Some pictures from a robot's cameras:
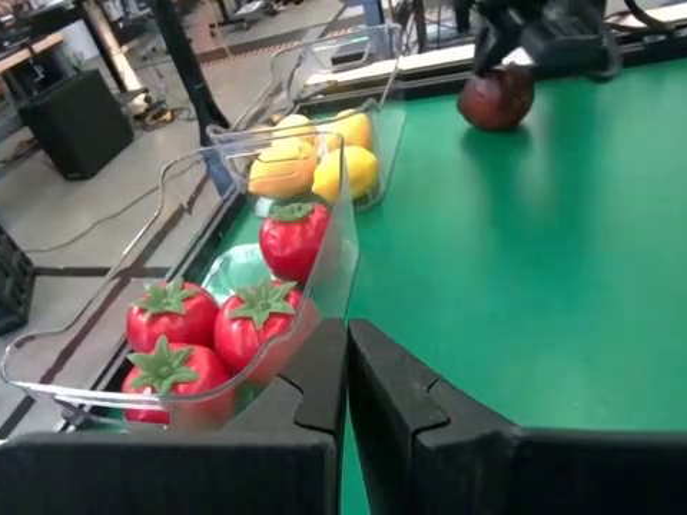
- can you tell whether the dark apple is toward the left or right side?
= right
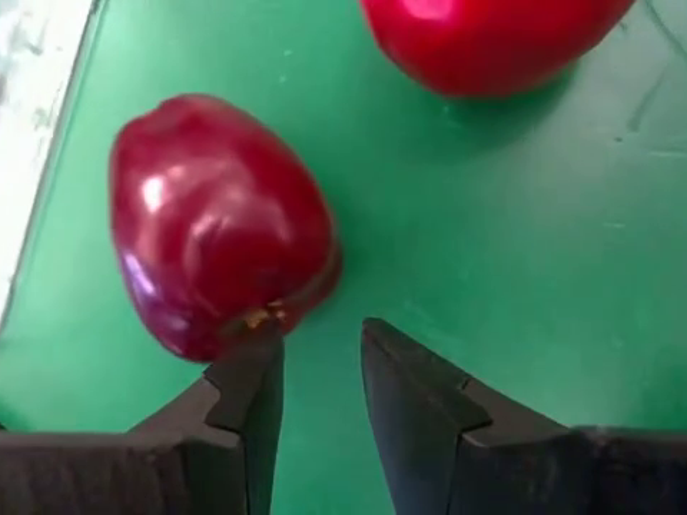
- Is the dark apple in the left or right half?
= left
